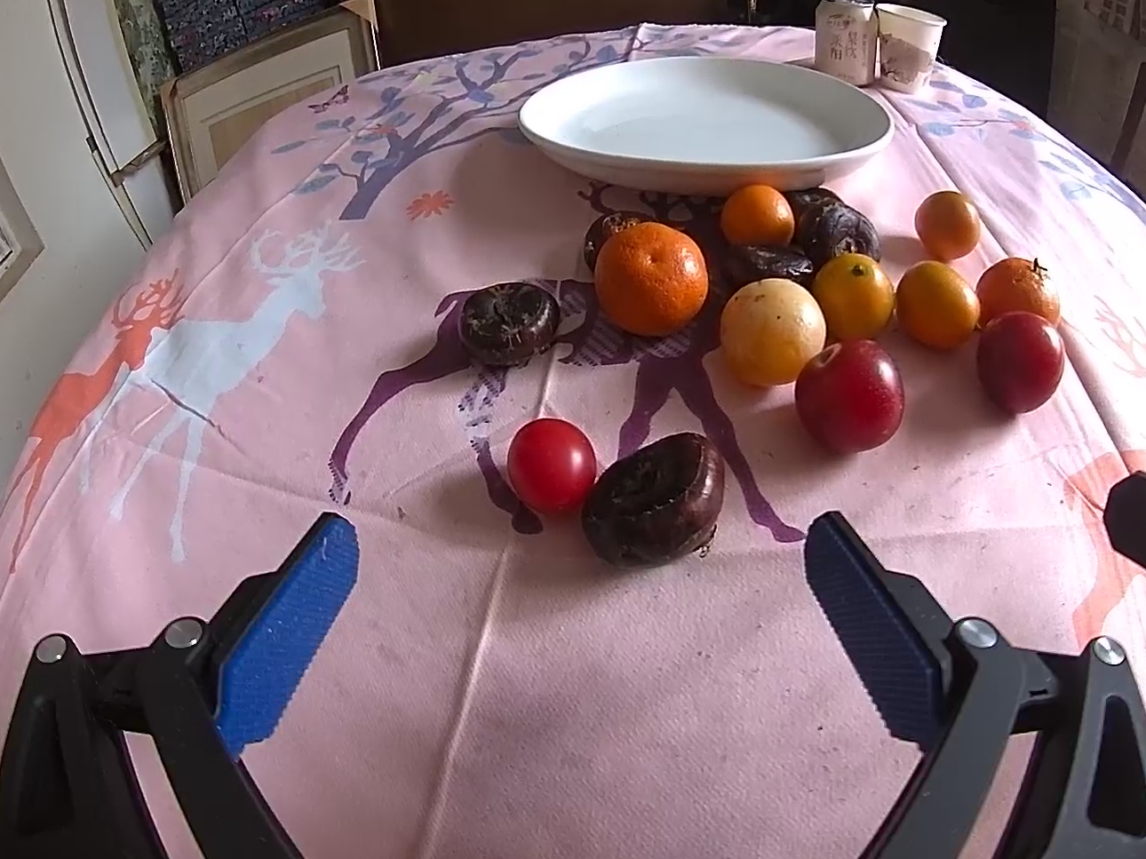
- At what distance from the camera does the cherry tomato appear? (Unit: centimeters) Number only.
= 16.4
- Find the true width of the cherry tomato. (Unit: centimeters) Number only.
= 2.9
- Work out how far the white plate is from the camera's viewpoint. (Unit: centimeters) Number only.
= 37.0
